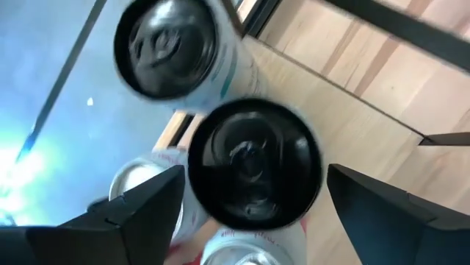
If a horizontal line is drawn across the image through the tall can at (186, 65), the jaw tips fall below it.
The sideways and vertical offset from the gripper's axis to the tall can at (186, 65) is 0.031 meters to the left and 0.049 meters up.
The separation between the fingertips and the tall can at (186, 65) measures 0.058 meters.
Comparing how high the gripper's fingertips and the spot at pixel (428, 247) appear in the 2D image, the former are higher.
